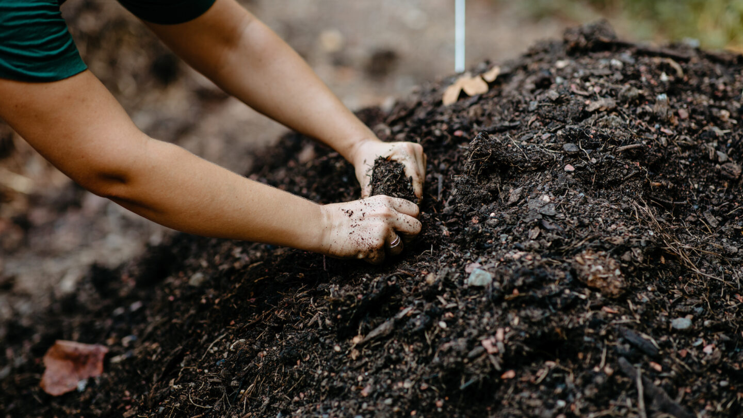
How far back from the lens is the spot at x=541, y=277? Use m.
0.347 meters
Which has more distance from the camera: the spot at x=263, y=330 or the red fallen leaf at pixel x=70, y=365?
the red fallen leaf at pixel x=70, y=365
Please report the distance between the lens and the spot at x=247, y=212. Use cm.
36.2 centimeters
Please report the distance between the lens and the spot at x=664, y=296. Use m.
0.353 meters
